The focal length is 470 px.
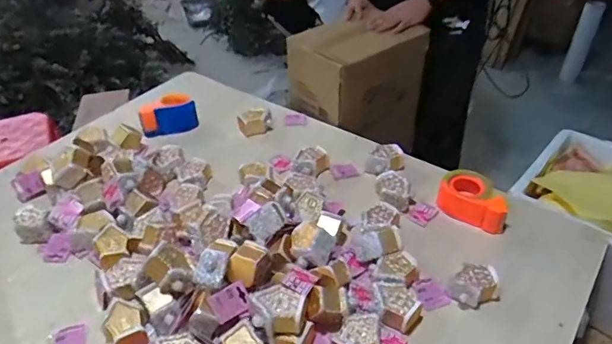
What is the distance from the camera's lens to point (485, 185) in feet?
3.24

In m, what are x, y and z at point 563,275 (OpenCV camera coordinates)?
(0.463, 0.188, 0.834)

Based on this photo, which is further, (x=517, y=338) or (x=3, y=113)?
(x=3, y=113)

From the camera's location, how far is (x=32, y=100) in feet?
7.43

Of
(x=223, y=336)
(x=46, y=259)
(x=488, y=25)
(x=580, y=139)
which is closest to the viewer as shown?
(x=223, y=336)

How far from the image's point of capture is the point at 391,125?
4.839 feet

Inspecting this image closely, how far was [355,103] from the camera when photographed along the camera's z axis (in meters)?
1.41

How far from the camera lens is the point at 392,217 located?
0.90m

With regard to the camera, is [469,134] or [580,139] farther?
[469,134]

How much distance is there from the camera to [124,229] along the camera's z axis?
91.5 centimetres

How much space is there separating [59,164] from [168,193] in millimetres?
220

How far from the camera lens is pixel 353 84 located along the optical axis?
1.33m

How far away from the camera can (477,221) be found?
3.025 ft

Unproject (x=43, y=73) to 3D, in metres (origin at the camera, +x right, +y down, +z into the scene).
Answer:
(-1.199, -0.447, 2.207)

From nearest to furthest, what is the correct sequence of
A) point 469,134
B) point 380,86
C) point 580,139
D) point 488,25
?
point 580,139, point 380,86, point 488,25, point 469,134

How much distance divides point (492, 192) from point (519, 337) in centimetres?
31.1

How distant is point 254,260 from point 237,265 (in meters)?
0.03

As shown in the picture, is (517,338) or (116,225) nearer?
(517,338)

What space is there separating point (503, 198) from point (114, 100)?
1.50 meters

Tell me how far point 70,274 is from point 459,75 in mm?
1551

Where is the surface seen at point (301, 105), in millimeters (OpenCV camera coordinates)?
(-12, -179, 1296)

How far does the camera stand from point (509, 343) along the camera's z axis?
73.9 cm

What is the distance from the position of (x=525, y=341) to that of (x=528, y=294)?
85 millimetres
